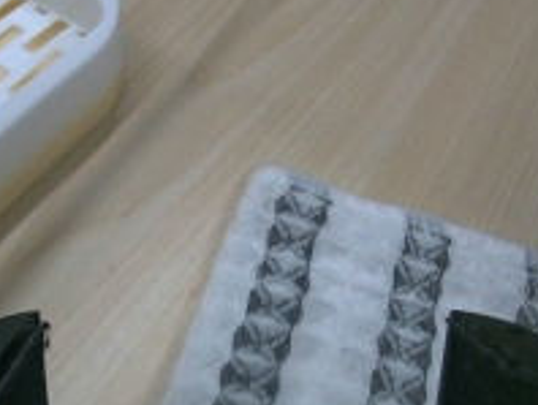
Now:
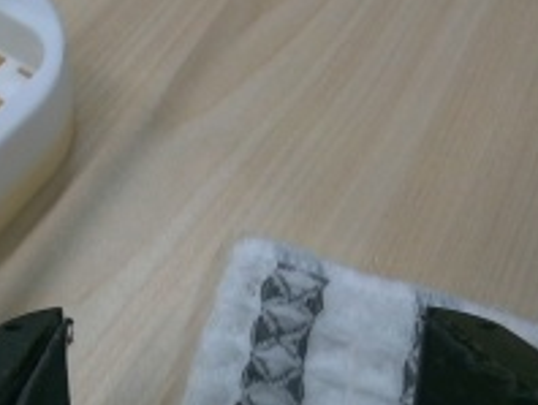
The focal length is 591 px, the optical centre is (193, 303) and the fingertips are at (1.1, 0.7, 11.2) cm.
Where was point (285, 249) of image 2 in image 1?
[297, 176]
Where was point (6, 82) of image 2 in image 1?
[67, 41]
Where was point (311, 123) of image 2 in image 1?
[323, 86]
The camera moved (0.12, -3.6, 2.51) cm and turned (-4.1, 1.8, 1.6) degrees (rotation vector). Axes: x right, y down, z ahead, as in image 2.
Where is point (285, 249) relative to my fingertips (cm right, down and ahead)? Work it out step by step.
Same point in image 1: (297, 176)
Lens distortion: small
With the camera's turn undone = (297, 176) rotated by (4.1, -1.8, -1.6) degrees = (275, 129)
Parallax in y = 129 - 249 = -120 px
Pixels from centre = 129 - 303 = -174 px
Depth = (focal length * move down - pixels from centre * move ahead) / parallax = (591 * (-3.6) - (-174) * 2.51) / (-120) = (-2127.6 - (-436.74)) / (-120) = -1690.86 / (-120) = 14.1 cm
Right of the camera = (x - centre x) * depth / focal length = (285 - 193) * 14.1 / 591 = 2.2 cm
Down from the camera = (y - centre y) * depth / focal length = (249 - 303) * 14.1 / 591 = -1.3 cm
From the fingertips = (right, down, depth) - fingertips = (2.2, -1.3, 14.1) - (1.1, 0.7, 11.2) = (1.1, -2.0, 2.9) cm
Would closing now pinch that exact spot? no
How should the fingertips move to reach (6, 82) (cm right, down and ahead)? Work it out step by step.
Same point in image 1: (67, 41)
Lens distortion: small
With the camera's turn undone = (67, 41) rotated by (4.1, -1.8, -1.6) degrees = (34, -9)
Parallax in y = -9 - 82 = -91 px
Pixels from centre = -9 - 303 = -312 px
Depth = (focal length * move down - pixels from centre * move ahead) / parallax = (591 * (-3.6) - (-312) * 2.51) / (-91) = (-2127.6 - (-783.12)) / (-91) = -1344.48 / (-91) = 14.8 cm
Right of the camera = (x - centre x) * depth / focal length = (6 - 193) * 14.8 / 591 = -4.7 cm
Down from the camera = (y - centre y) * depth / focal length = (82 - 303) * 14.8 / 591 = -5.5 cm
From the fingertips = (right, down, depth) - fingertips = (-4.7, -5.5, 14.8) - (1.1, 0.7, 11.2) = (-5.8, -6.2, 3.6) cm
Would closing now pinch that exact spot? no
